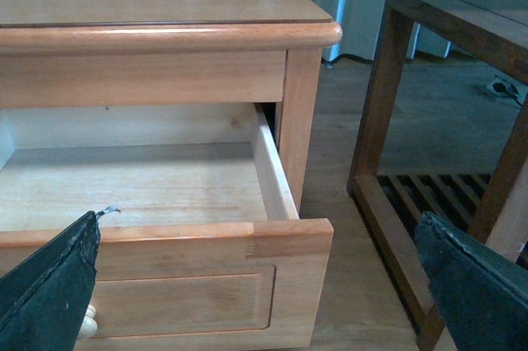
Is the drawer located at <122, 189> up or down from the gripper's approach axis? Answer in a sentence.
To aim directly at the drawer located at <122, 189>, the end effector must shift, in its own frame, down.
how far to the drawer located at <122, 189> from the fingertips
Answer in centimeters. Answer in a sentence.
The drawer located at <122, 189> lies roughly 39.2 centimetres from the fingertips.
